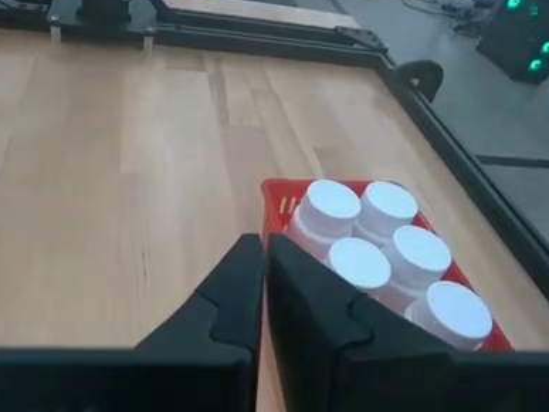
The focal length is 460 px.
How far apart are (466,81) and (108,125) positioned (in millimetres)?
3095

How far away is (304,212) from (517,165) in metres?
2.404

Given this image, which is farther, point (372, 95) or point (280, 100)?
point (372, 95)

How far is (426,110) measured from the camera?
55.9cm

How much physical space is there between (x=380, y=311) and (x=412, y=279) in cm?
22.1

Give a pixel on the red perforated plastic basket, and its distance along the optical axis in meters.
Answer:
[278, 198], 0.330 meters

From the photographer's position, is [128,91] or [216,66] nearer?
[128,91]

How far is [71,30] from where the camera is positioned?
50.0cm

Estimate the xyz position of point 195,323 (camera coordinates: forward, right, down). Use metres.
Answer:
(0.065, -0.012, 0.017)

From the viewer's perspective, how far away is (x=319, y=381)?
7.2cm

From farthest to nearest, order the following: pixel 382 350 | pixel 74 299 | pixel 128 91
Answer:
pixel 128 91
pixel 74 299
pixel 382 350

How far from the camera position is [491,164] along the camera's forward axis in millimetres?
2348

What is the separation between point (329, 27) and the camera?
2.295ft

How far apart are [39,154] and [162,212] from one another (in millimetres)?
121

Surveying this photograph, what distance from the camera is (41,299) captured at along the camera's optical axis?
0.271 meters

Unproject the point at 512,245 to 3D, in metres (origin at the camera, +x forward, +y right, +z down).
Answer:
(0.425, 0.205, 0.033)

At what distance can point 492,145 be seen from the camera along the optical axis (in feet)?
8.189

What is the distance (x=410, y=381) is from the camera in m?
0.046
